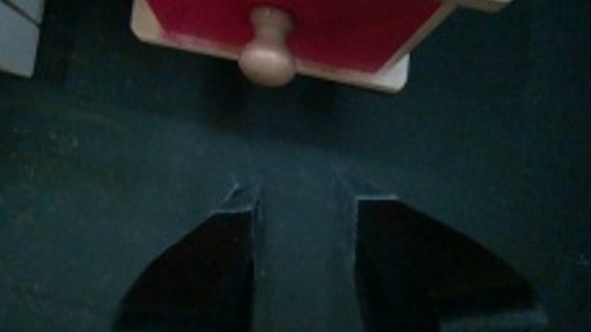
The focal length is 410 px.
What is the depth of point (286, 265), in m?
0.22
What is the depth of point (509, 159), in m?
0.23
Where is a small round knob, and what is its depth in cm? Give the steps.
Pixel: (268, 60)
Endpoints: (244, 47), (286, 47)
Size in pixels = 286 - 244 = 42 px
Physical size ≈ 1.7 cm
Distance = focal length * physical size / size in pixels = 410 * 1.7 / 42 = 16.6 cm
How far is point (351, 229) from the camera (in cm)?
13.1
